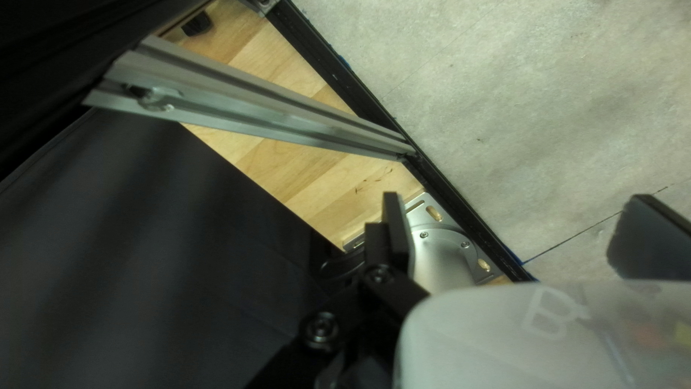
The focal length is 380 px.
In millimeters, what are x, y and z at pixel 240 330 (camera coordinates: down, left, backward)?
(163, 127, -463)

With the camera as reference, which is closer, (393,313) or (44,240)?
(393,313)

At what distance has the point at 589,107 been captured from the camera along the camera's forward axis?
37.9cm

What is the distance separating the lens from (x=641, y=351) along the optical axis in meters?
0.067

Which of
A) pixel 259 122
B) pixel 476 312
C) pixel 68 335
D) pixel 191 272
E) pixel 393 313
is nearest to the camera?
pixel 476 312

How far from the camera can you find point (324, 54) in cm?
32.7

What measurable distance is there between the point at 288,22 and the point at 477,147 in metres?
0.225

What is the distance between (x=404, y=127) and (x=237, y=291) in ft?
0.926

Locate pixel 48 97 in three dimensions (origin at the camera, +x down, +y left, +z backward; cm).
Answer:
(-2.4, 7.3, -9.4)

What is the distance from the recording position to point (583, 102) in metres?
0.375

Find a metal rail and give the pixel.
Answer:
[267, 111]

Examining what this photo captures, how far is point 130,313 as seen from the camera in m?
0.367

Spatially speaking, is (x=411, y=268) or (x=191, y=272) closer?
(x=411, y=268)

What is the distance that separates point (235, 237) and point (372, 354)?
0.414 m

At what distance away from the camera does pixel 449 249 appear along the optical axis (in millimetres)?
448

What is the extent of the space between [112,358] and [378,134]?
0.302 m

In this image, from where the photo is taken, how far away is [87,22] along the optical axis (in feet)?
0.355

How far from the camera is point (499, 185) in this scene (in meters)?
0.433
